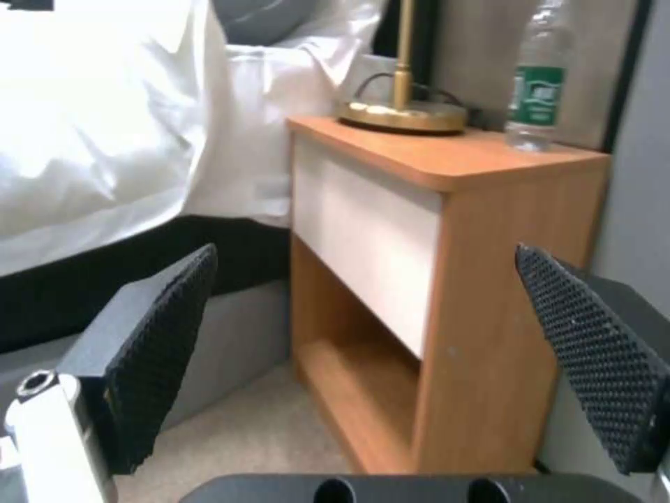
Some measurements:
Out of the wooden nightstand at pixel <433, 209> and the spot at pixel <64, 48>, closest to the camera is the wooden nightstand at pixel <433, 209>.
The scene depth at the green-labelled bottle at pixel <538, 91> is 41.2 cm.
The camera sees the spot at pixel <651, 146> at a depth of 41.3 cm.
The camera sees the spot at pixel <17, 97> at a depth of 36.7 cm.
